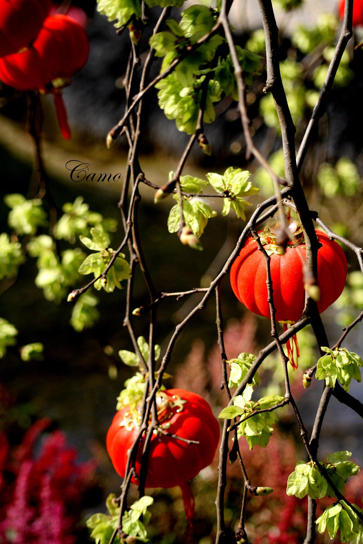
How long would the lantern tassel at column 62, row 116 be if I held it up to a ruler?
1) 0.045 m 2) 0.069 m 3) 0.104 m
1
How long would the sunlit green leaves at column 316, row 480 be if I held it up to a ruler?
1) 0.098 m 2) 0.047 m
2
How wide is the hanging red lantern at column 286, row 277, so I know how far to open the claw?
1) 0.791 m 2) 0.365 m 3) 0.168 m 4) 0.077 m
4
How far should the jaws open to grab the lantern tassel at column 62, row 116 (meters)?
0.009 m
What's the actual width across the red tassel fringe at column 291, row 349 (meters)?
0.009 m
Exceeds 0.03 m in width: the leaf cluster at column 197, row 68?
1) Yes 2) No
1
